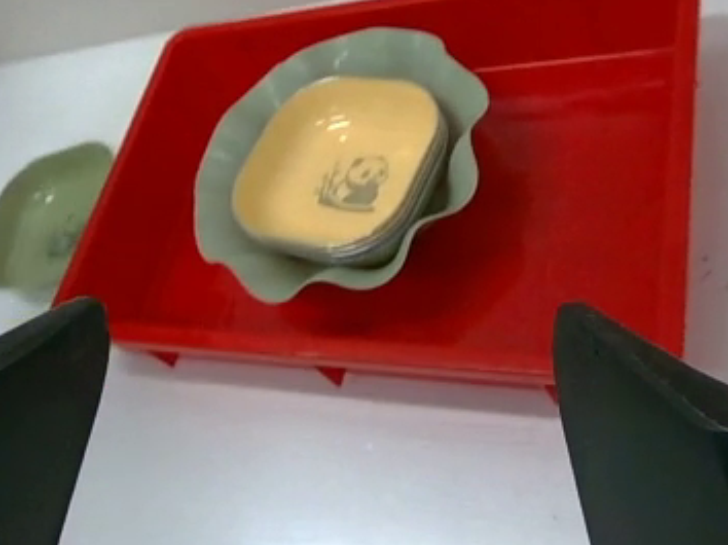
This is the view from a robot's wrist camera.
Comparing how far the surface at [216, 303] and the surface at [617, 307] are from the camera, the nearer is the surface at [617, 307].
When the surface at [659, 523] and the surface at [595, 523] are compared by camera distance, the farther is the surface at [595, 523].
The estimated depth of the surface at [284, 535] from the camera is five hundred eighteen millimetres.
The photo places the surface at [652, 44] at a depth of five hundred fifty-seven millimetres.
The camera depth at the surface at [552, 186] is five hundred fifty millimetres.
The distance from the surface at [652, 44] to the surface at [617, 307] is one hundred ninety-nine millimetres.
